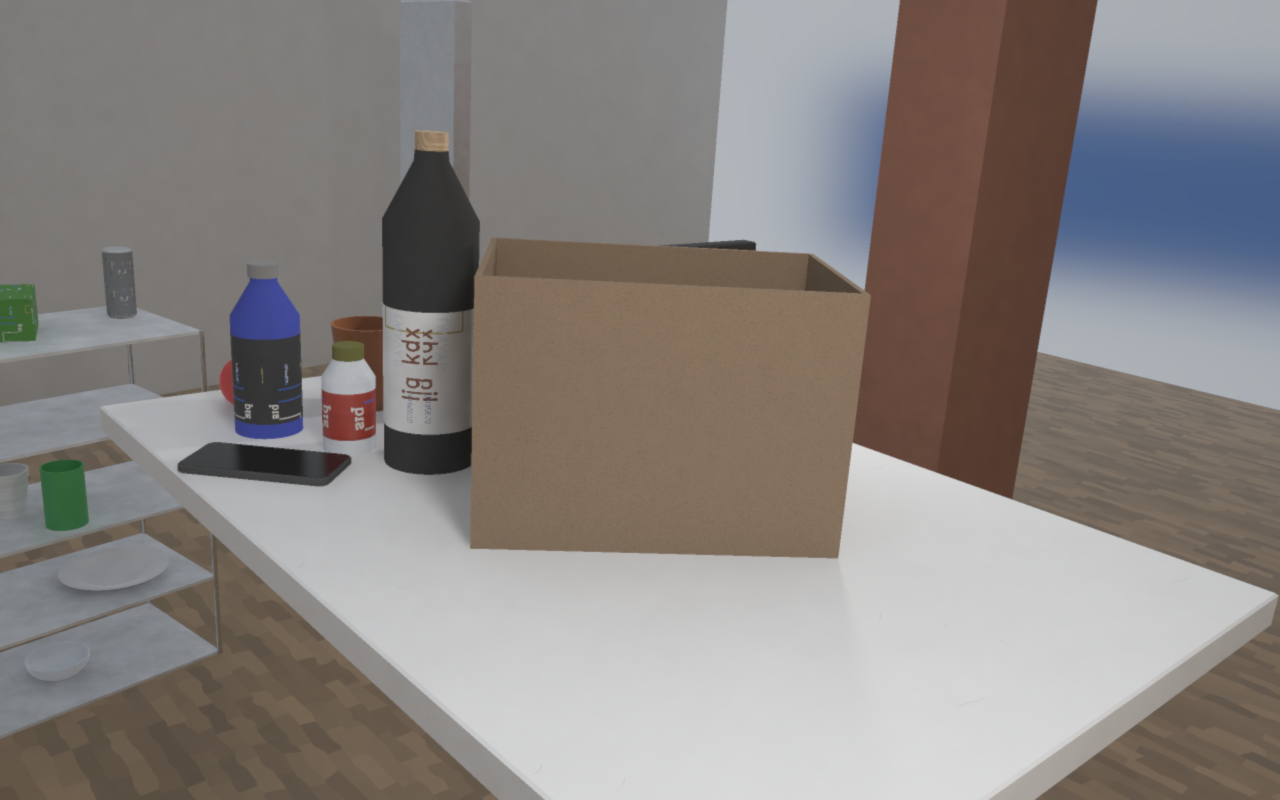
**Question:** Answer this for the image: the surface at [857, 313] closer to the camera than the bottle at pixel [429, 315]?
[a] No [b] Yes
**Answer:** [b]

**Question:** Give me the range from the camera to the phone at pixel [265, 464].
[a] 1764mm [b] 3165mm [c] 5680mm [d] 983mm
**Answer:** [d]

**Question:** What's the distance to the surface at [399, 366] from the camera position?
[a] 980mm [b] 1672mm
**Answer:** [a]

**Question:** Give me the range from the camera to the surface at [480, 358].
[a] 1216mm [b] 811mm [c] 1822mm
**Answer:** [b]

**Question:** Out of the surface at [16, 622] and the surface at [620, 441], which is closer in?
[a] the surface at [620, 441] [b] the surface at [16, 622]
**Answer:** [a]

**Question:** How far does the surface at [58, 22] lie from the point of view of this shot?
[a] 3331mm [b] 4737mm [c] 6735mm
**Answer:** [a]

